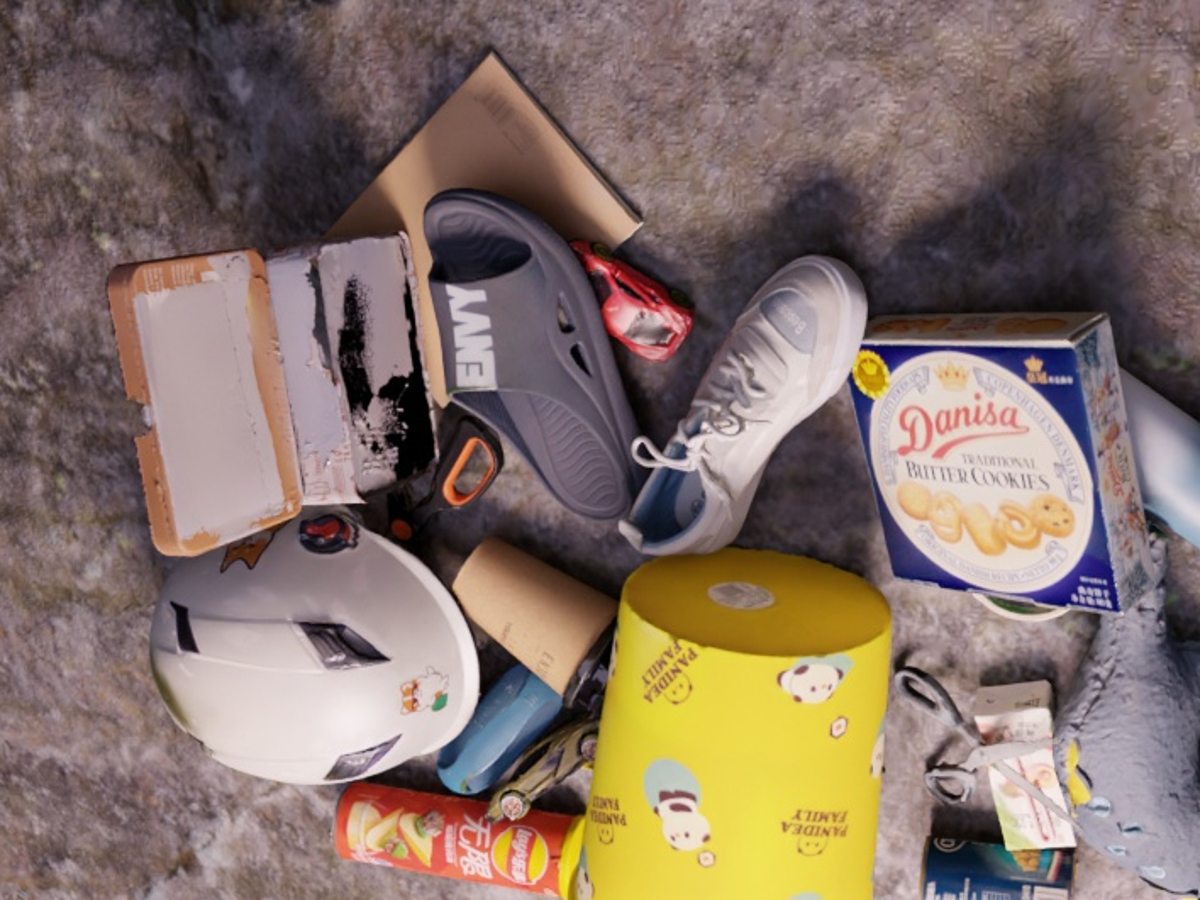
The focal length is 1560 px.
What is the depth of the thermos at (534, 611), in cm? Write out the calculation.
Opposite edges: (457, 570), (598, 655)
Actual span across the line of sight ≈ 12.4 cm
Span in pixels = √((598 - 457)² + (655 - 570)²) = 165 px
Depth = focal length × actual span / span in pixels = 1560 × 12.4 / 165 = 117.2 cm
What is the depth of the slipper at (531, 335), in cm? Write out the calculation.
Opposite edges: (476, 190), (579, 515)
Actual span across the line of sight ≈ 23.2 cm
Span in pixels = √((579 - 476)² + (515 - 190)²) = 341 px
Depth = focal length × actual span / span in pixels = 1560 × 23.2 / 341 = 106.1 cm
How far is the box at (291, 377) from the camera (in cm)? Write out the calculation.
Opposite edges: (125, 389), (419, 341)
Actual span across the line of sight ≈ 19.5 cm
Span in pixels = √((419 - 125)² + (389 - 341)²) = 298 px
Depth = focal length × actual span / span in pixels = 1560 × 19.5 / 298 = 102.1 cm
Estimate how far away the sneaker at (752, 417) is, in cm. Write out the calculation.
Opposite edges: (842, 261), (639, 551)
Actual span across the line of sight ≈ 23.4 cm
Span in pixels = √((842 - 639)² + (551 - 261)²) = 354 px
Depth = focal length × actual span / span in pixels = 1560 × 23.4 / 354 = 103.1 cm
